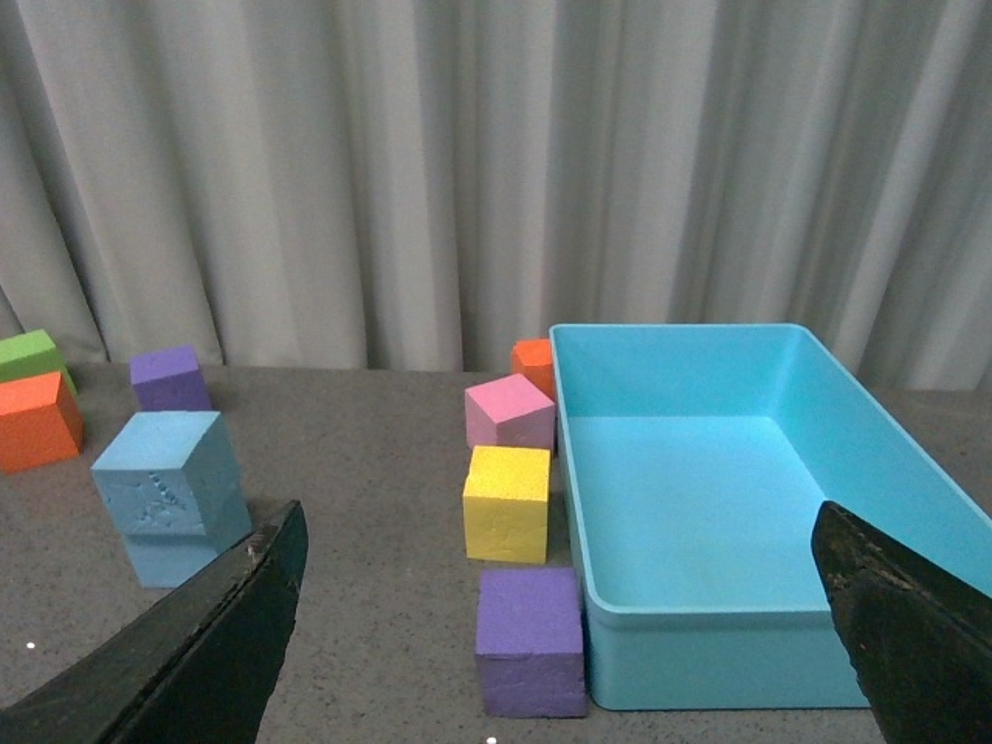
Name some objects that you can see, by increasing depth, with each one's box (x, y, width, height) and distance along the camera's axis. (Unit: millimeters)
- purple block: [476, 567, 111, 151], 331 mm
- light blue block: [91, 412, 160, 174], 389 mm
- yellow block: [463, 445, 87, 119], 435 mm
- pink block: [465, 374, 90, 76], 521 mm
- orange block: [0, 370, 84, 104], 549 mm
- light blue plastic bin: [550, 326, 442, 384], 561 mm
- purple block: [130, 346, 82, 65], 581 mm
- orange block: [512, 338, 44, 63], 608 mm
- green block: [0, 330, 76, 64], 618 mm
- gray curtain: [0, 0, 992, 389], 632 mm

